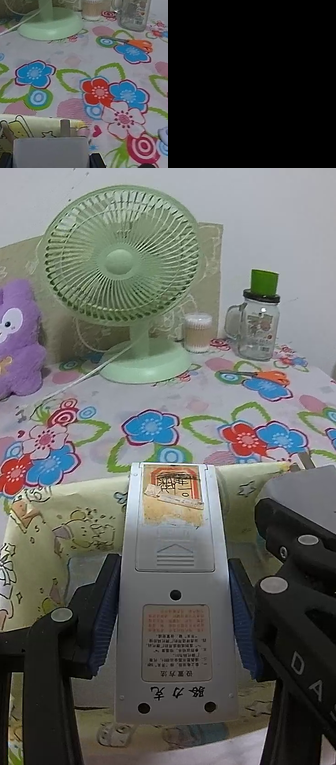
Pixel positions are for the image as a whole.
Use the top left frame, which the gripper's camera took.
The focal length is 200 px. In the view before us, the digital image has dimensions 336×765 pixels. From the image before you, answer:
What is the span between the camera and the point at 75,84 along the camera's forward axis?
1.160ft

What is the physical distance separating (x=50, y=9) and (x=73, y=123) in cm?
38.6

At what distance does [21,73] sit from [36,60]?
0.049 metres

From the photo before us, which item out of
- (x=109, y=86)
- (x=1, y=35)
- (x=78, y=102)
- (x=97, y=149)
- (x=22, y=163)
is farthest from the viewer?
(x=1, y=35)

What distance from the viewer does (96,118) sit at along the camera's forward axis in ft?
0.986

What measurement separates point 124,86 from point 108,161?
0.492ft

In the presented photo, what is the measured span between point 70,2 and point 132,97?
39.2cm

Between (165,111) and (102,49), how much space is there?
0.652 ft

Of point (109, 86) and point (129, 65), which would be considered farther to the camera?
point (129, 65)

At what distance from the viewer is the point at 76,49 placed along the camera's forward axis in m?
0.435

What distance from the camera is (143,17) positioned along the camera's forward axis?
0.487m

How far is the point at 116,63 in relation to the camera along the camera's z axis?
0.406 m

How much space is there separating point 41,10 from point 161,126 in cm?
38.5

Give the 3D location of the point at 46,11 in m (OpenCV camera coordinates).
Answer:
(-0.089, -0.187, 0.477)

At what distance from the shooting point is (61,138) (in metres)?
0.113

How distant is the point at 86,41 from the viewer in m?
0.463

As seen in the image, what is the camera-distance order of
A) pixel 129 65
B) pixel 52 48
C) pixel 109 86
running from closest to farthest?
pixel 109 86 → pixel 129 65 → pixel 52 48

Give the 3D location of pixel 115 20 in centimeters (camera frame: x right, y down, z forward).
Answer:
(9.7, -18.8, 56.4)

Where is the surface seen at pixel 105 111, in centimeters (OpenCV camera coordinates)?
(3.5, 4.3, 31.3)

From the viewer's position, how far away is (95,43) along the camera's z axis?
0.460 m

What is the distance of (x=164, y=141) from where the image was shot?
0.892ft

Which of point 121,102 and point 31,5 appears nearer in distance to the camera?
point 121,102

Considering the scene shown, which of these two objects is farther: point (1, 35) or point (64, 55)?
point (1, 35)
